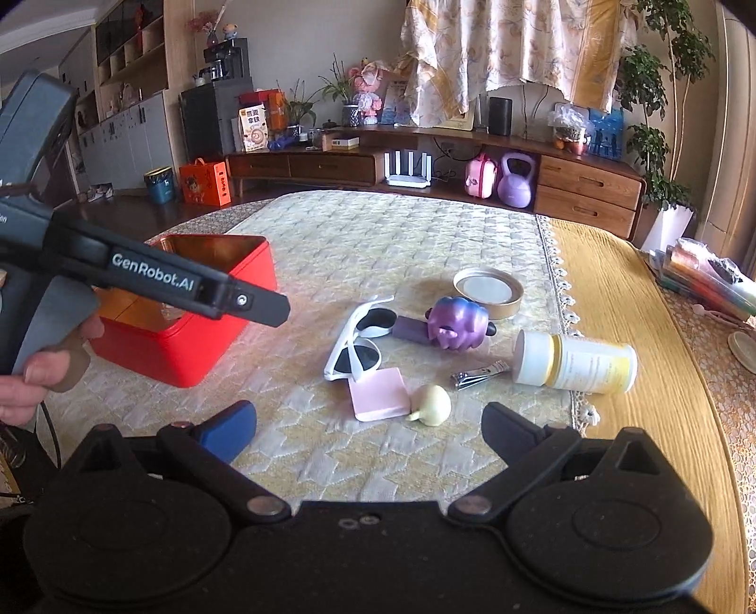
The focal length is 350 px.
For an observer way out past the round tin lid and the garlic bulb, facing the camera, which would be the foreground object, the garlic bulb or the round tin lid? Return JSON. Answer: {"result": "the round tin lid"}
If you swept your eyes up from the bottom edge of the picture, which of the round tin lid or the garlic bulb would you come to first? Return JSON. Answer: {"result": "the garlic bulb"}
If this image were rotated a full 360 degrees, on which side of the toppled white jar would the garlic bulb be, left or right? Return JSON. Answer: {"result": "left"}
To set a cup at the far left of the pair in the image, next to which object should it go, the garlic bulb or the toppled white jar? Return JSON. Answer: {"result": "the garlic bulb"}
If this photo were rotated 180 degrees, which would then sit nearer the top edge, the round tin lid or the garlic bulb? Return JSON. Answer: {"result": "the garlic bulb"}
